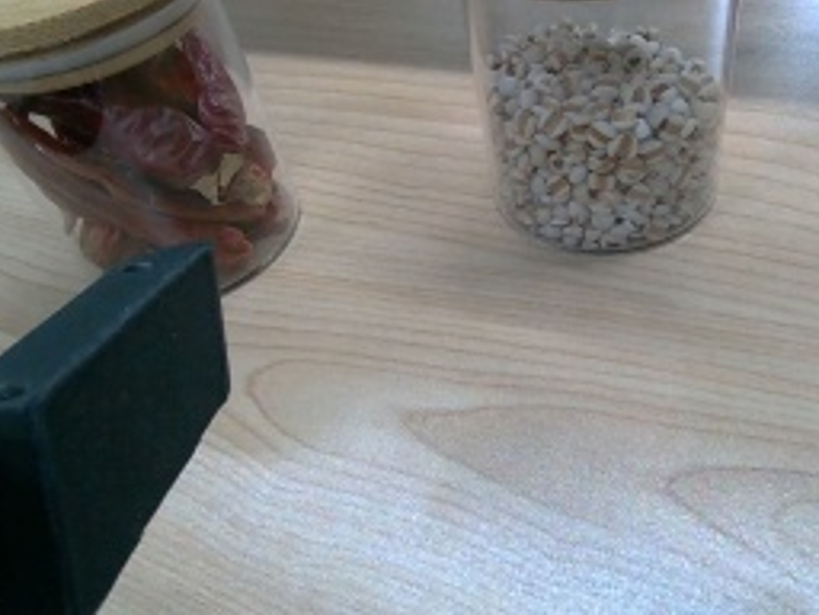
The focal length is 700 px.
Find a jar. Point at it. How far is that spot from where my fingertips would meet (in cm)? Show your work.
Where the fingertips would meet: at (531, 272), depth ~ 11.2 cm
Jar: at (75, 24), depth ~ 14.5 cm
Ahead = object depth - fingertip depth = 14.5 - 11.2 = 3.3 cm
Right of the fingertips ~ -9.3 cm
Down from the fingertips ~ -5.0 cm
Straight-line distance = sqrt(ahead**2 + right**2 + down**2) = sqrt(3.3**2 + (-9.3)**2 + (-5.0)**2) = 11.1 cm
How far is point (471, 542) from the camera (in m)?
0.139
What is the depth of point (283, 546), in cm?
14.4
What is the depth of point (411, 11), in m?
0.330
